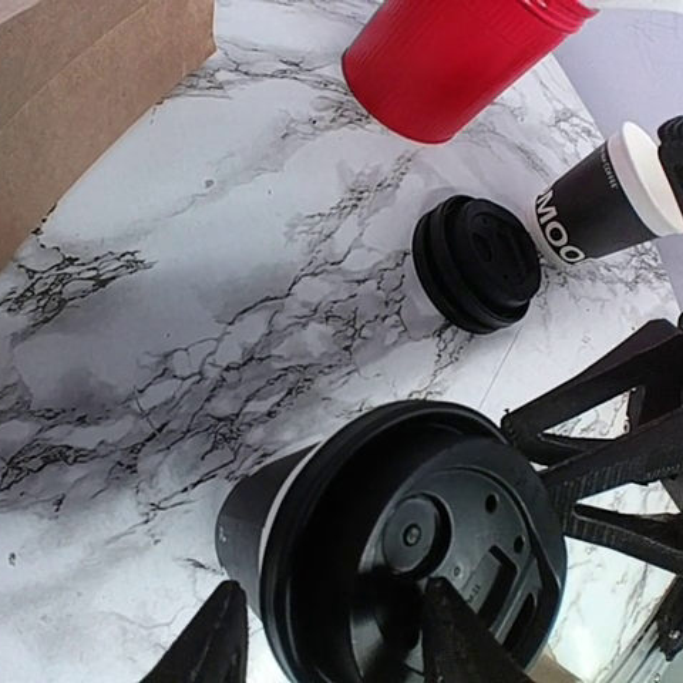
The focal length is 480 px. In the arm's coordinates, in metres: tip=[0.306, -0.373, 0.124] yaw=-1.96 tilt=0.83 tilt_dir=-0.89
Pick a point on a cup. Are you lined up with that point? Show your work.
Cup: at (612, 202)
Spot straight below the gripper: (333, 601)
Error right in the image ~ 0.232 m
Error up in the image ~ 0.195 m
Image right, in the arm's axes = (cos(yaw), sin(yaw)) = (cos(-1.96), sin(-1.96)) = (-0.379, -0.925)
Image up, in the arm's axes = (-sin(yaw), cos(yaw)) = (0.925, -0.379)
Move = error right * image right + error up * image up = 0.232 * (-0.379, -0.925) + 0.195 * (0.925, -0.379) = (0.092, -0.289) m
New position = tip + move = (0.306, -0.373) + (0.092, -0.289) = (0.398, -0.662) m
Distance to move = sqrt(0.092**2 + (-0.289)**2) = 0.303 m
Lined up (within 0.02 m)? 0.303 >= 0.02, so no
